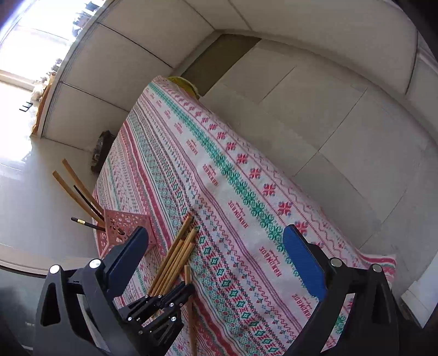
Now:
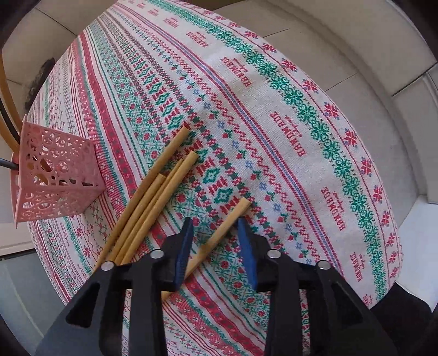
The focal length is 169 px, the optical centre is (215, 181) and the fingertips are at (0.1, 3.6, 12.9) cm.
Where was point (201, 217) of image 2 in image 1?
[199, 261]
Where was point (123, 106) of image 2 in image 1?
[162, 196]
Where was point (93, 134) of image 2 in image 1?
[148, 210]
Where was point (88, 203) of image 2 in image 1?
[147, 250]
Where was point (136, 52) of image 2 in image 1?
[163, 155]
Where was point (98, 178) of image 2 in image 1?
[152, 237]
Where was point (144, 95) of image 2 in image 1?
[170, 191]
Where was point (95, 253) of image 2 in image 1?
[150, 279]
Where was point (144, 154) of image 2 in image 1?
[173, 227]
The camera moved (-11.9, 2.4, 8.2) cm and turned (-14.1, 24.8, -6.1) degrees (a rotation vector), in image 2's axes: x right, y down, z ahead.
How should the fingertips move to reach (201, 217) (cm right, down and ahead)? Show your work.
Match in image 1: (199, 261)
Lens distortion: small
Corrected for the turn = (199, 261) rotated by (14.1, -24.8, 6.1) degrees = (114, 216)
Parallax in x = 114 - 201 = -87 px
Pixels from centre = 114 - 215 = -101 px
Depth = (focal length * move right - pixels from centre * move ahead) / parallax = (169 * (-11.9) - (-101) * 8.2) / (-87) = (-2011.1 - (-828.2)) / (-87) = -1182.9 / (-87) = 13.6 cm
Right of the camera = (x - centre x) * depth / focal length = (201 - 215) * 13.6 / 169 = -1.1 cm
Down from the camera = (y - centre y) * depth / focal length = (217 - 181) * 13.6 / 169 = 2.9 cm
Offset = (right, down, depth) - fingertips = (-1.1, 2.9, 13.6) - (0.1, 3.6, 12.9) = (-1.2, -0.7, 0.7) cm
Between the fingers? maybe
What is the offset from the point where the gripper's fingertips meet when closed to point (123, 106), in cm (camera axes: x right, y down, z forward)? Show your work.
Match in image 1: (162, 196)
Lens distortion: too large to triangulate
Estimated depth ≈ 14.6 cm
Right of the camera ≈ -9.7 cm
Down from the camera ≈ -7.9 cm
Offset = (right, down, depth) - fingertips = (-9.7, -7.9, 14.6) - (0.1, 3.6, 12.9) = (-9.8, -11.5, 1.7) cm
Between the fingers? no
